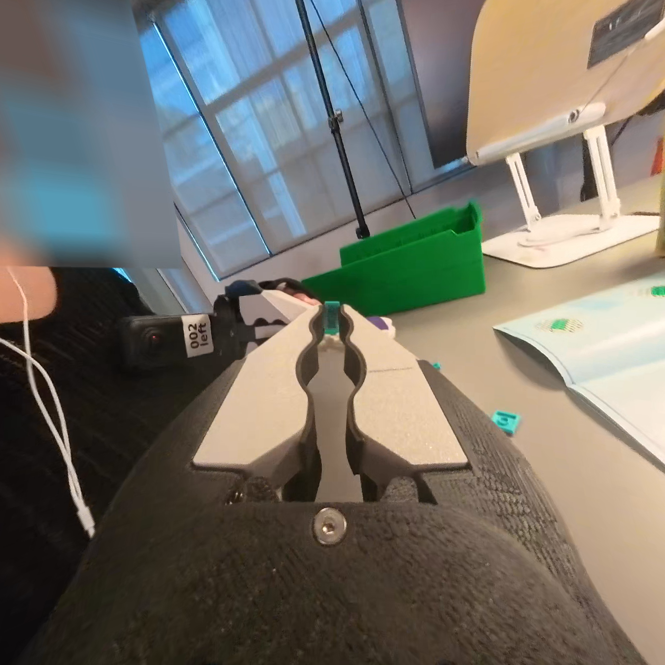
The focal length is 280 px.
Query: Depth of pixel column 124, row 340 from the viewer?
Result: 8.5 inches
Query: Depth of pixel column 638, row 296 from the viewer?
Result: 9.6 inches
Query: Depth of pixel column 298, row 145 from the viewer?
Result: 100.8 inches
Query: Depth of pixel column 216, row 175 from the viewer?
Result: 108.4 inches
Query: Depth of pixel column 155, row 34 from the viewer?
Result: 92.1 inches
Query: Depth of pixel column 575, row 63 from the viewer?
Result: 13.0 inches
